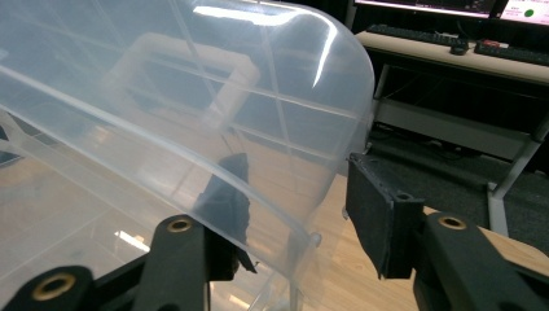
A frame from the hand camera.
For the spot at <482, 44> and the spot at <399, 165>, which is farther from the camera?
the spot at <399, 165>
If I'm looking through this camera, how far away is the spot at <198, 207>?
0.07 m
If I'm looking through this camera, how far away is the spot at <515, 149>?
1.40 m
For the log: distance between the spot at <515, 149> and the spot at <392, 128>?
0.77 m
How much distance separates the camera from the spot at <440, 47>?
1.15 m
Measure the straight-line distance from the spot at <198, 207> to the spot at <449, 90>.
1.99 m
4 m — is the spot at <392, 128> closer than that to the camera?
yes
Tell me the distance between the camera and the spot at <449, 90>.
1.68 m
